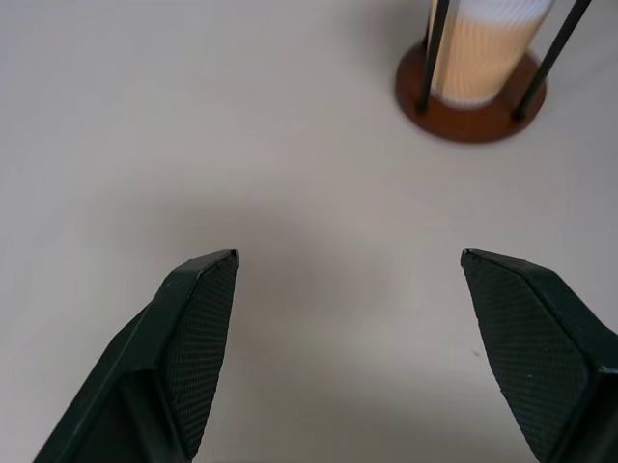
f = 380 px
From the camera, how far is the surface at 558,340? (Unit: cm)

6 centimeters

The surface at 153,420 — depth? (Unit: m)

0.06 meters

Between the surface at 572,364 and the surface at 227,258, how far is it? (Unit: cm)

7 centimeters

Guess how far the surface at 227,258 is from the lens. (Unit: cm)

10 centimeters

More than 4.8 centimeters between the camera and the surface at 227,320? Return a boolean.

true

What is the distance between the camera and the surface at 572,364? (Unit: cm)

6 centimeters

